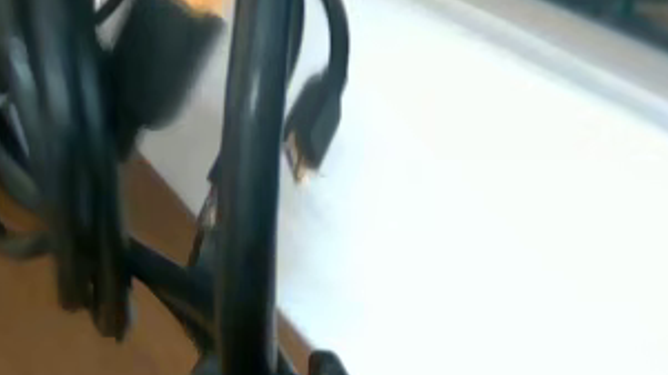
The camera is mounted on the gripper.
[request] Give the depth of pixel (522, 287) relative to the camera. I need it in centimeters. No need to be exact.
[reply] 54
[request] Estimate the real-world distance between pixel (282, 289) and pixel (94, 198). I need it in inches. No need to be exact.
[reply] 26
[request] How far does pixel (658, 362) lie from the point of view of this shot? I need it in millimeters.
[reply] 470
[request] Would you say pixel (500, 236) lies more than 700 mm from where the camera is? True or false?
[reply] false
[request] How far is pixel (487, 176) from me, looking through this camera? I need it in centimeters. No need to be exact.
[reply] 55
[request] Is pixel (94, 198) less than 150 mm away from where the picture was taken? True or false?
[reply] true
